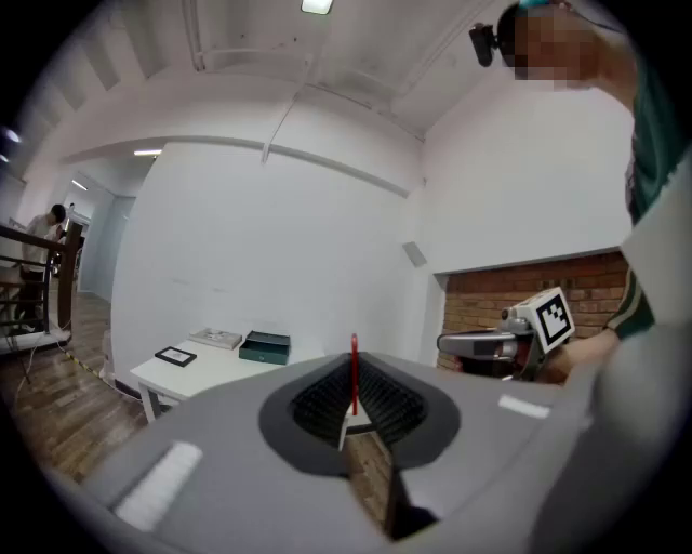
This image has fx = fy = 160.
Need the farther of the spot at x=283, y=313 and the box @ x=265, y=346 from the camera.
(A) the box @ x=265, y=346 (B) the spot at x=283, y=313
B
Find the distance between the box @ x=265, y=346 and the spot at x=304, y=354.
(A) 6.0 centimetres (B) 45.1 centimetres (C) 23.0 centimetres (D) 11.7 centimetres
C
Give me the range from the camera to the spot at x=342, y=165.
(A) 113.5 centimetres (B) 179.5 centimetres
A
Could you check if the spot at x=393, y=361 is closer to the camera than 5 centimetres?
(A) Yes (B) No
B
